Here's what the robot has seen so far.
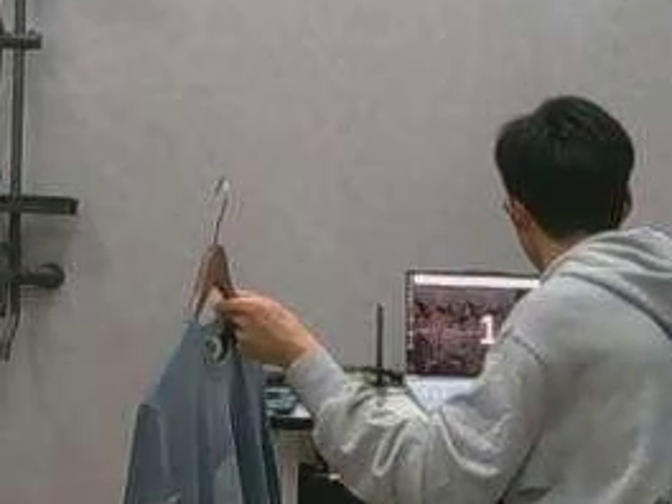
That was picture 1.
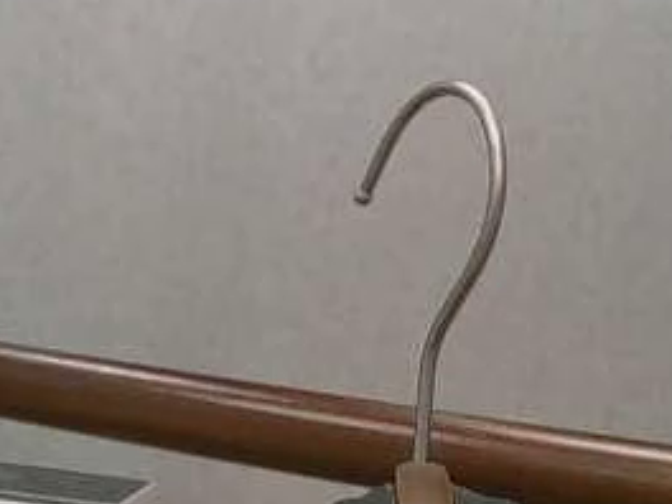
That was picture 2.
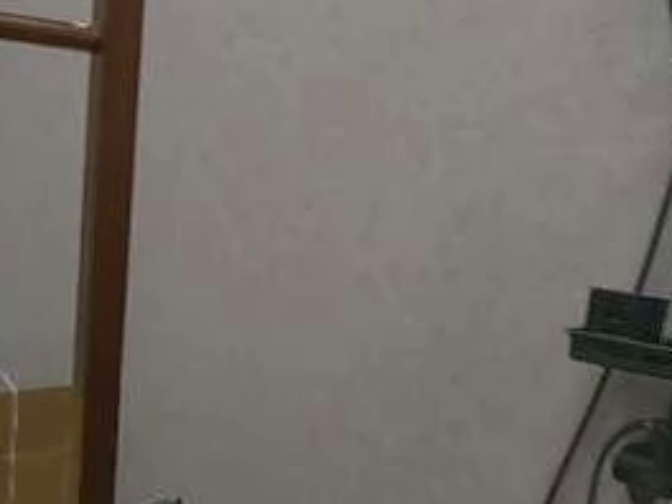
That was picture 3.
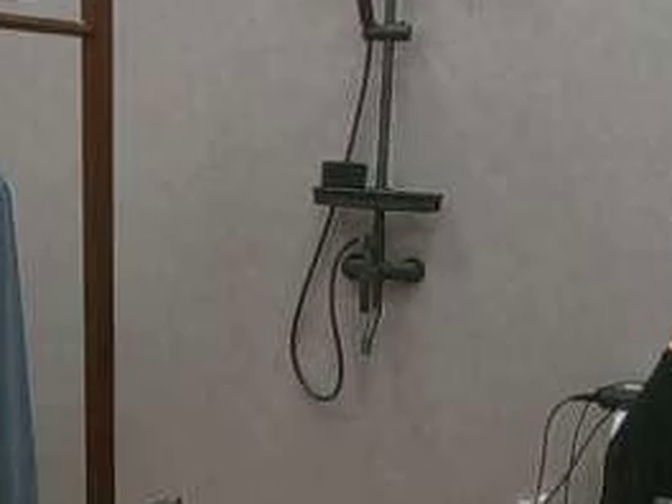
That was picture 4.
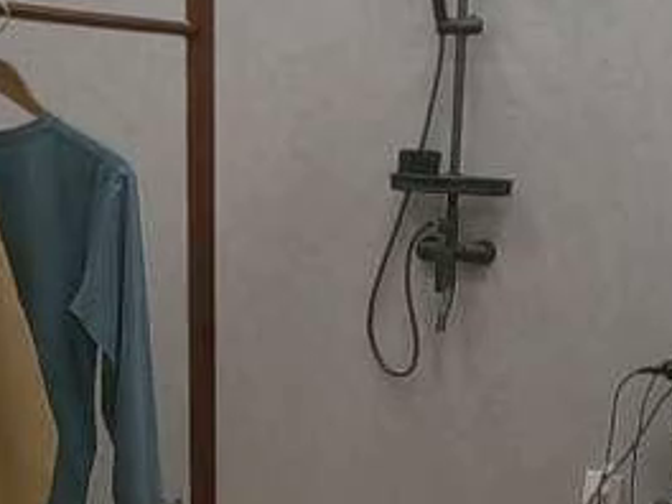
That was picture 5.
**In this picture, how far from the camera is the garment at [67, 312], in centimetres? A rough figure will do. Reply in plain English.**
145 cm.

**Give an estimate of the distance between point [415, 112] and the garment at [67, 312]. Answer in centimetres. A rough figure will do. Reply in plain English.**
Just about 120 cm.

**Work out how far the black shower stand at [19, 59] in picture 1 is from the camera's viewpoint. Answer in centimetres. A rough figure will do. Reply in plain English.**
Its depth is about 225 cm.

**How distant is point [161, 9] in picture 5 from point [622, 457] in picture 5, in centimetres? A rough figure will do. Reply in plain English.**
I get 162 cm.

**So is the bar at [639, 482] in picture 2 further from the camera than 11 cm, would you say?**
yes

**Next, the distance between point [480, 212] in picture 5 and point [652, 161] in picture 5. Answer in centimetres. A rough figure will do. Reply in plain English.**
roughly 41 cm

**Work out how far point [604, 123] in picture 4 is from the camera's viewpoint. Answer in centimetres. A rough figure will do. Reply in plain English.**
Looks like 209 cm.

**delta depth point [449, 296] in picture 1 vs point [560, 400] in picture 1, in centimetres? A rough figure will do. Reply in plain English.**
Point [449, 296] in picture 1 is farther by 89 cm.

